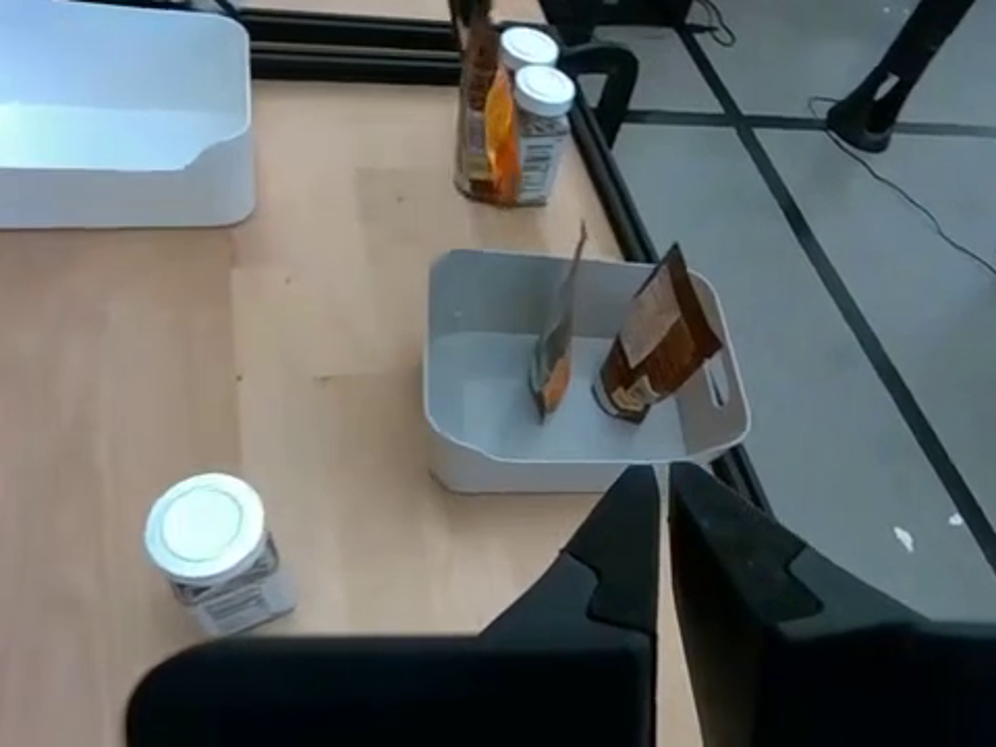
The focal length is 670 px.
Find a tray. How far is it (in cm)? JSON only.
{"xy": [463, 449], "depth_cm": 37.0}
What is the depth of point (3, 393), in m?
0.381
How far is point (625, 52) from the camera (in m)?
0.663
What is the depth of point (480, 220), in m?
0.549
